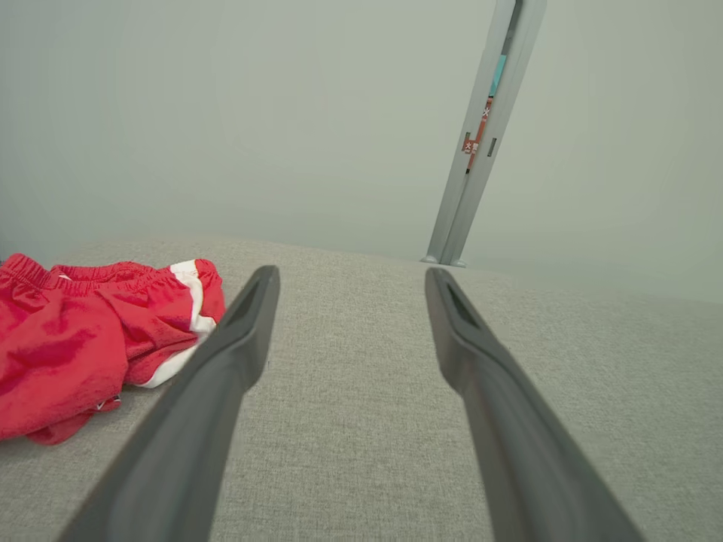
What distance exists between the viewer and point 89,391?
0.199 metres

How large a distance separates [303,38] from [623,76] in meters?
0.561

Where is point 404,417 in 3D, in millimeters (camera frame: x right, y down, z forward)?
(30, 100, 255)

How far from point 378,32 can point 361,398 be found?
59.2 cm

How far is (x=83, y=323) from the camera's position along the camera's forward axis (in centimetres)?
22.0

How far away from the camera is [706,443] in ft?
0.928

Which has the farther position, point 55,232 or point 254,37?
point 55,232

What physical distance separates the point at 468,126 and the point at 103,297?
643 millimetres

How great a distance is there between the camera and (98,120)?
64.3 cm

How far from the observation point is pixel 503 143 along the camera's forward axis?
2.287ft

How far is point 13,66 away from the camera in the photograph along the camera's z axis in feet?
1.933

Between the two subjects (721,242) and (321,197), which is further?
(721,242)

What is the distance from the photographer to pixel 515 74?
0.639 metres

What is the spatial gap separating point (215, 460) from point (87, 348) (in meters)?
0.202

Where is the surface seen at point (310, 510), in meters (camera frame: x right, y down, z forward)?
(-0.027, 0.128, 0.197)

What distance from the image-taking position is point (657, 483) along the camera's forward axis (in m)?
0.246

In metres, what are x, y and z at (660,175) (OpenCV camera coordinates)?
(0.590, -0.188, 0.733)

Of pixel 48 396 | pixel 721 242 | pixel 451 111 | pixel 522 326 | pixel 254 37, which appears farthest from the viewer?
pixel 721 242

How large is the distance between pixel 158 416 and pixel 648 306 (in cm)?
59.4

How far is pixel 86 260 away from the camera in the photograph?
0.369m

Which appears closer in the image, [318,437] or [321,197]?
[318,437]

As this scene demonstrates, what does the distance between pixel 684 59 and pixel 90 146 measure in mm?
1096

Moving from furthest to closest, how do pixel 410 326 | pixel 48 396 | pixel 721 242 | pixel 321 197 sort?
1. pixel 721 242
2. pixel 321 197
3. pixel 410 326
4. pixel 48 396
